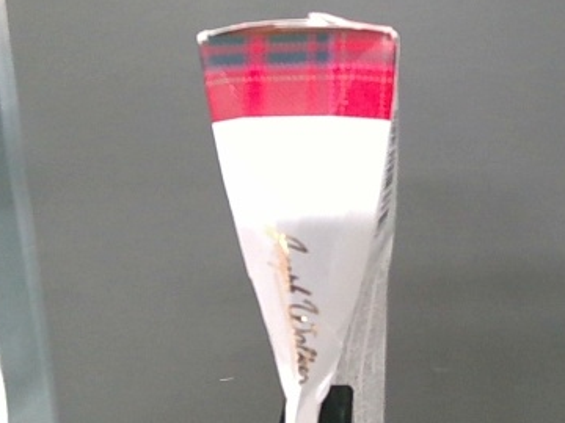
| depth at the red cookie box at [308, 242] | 13.5 cm |
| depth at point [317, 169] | 13.3 cm |
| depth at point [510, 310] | 55.8 cm |
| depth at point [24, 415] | 64.9 cm |
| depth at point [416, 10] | 52.2 cm |
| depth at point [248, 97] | 13.4 cm |
